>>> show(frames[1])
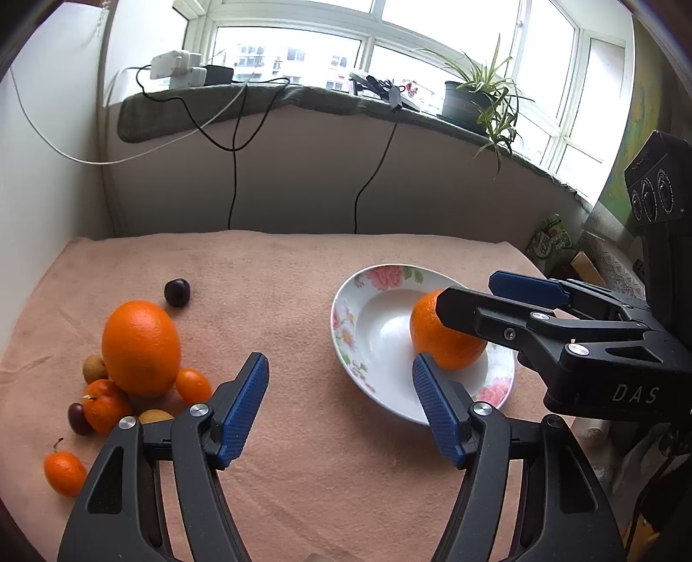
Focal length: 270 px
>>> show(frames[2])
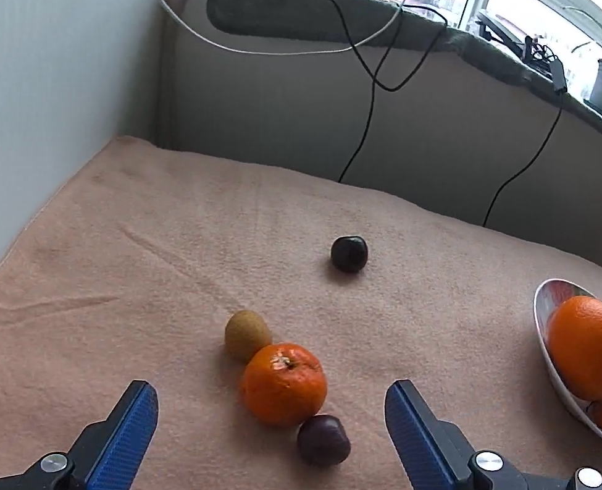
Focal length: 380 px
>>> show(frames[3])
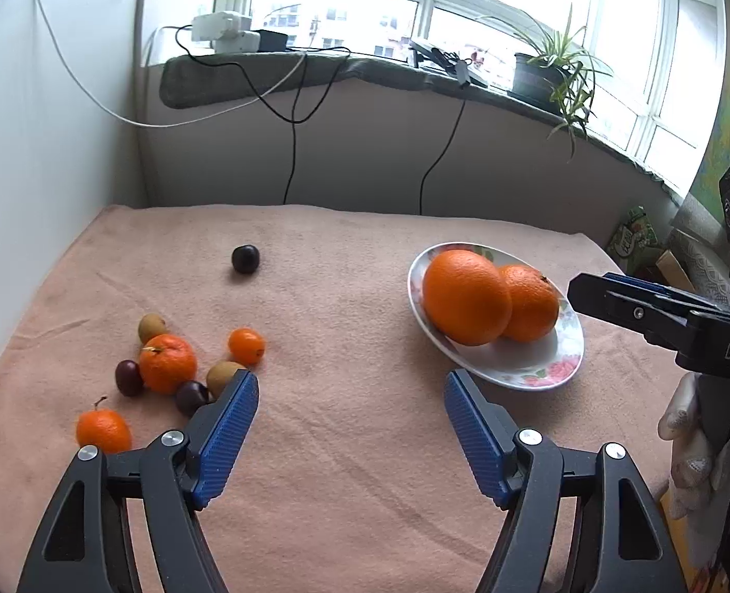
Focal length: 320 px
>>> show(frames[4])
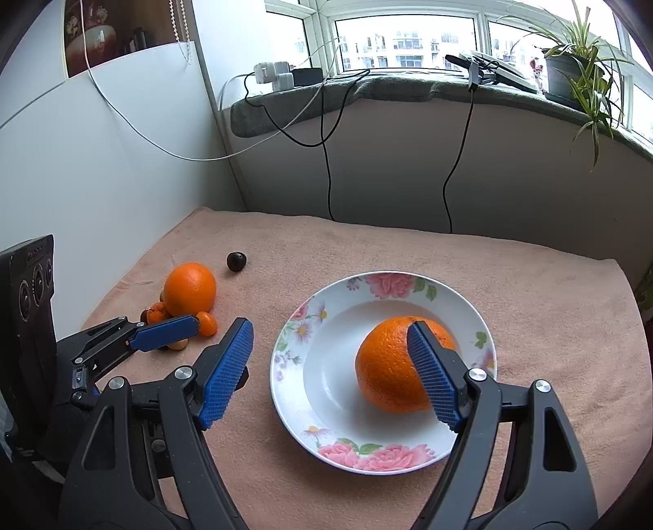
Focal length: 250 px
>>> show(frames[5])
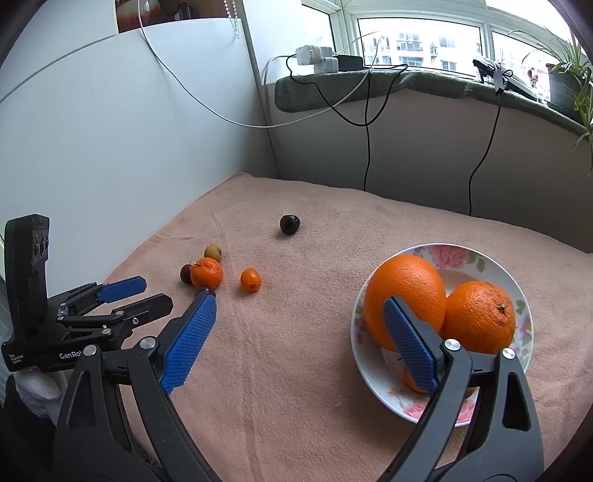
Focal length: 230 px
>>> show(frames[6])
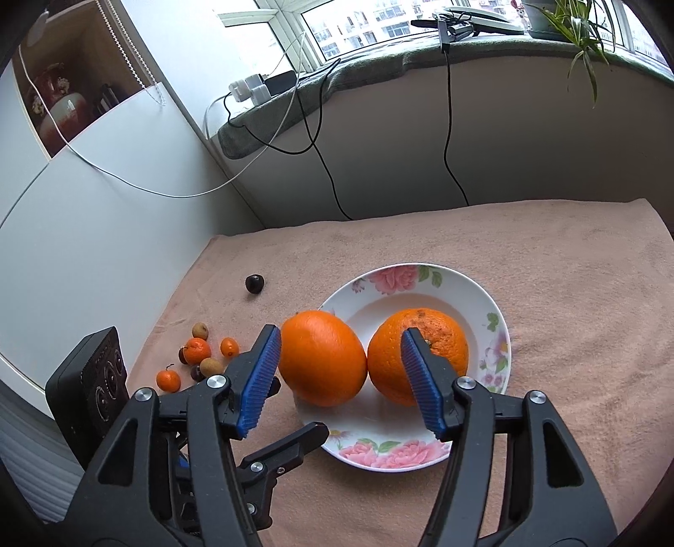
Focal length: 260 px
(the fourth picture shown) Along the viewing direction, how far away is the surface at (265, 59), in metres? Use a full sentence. The camera sees the surface at (265, 59) at a depth of 0.554 m.
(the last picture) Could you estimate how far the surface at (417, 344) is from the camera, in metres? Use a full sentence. The camera's distance to the surface at (417, 344) comes out to 0.102 m.
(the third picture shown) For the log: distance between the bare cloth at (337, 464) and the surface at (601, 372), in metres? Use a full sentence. The bare cloth at (337, 464) and the surface at (601, 372) sit about 0.272 m from each other.
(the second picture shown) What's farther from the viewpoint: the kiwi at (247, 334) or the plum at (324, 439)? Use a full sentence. Of the kiwi at (247, 334) and the plum at (324, 439), the more distant from the viewpoint is the kiwi.
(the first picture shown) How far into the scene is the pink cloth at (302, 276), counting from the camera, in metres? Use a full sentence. By my estimate, the pink cloth at (302, 276) is 0.285 m from the camera.
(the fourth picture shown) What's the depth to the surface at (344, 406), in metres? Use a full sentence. The surface at (344, 406) is at a depth of 0.174 m.
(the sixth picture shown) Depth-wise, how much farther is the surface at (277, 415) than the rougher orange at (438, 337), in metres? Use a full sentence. Relative to the rougher orange at (438, 337), the surface at (277, 415) is further back by 0.064 m.
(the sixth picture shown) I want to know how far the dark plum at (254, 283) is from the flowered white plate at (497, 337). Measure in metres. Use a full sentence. Taking depth into account, the dark plum at (254, 283) and the flowered white plate at (497, 337) are 0.301 m apart.
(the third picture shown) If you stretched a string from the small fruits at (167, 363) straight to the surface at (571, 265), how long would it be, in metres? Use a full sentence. The small fruits at (167, 363) and the surface at (571, 265) are 0.506 m apart.
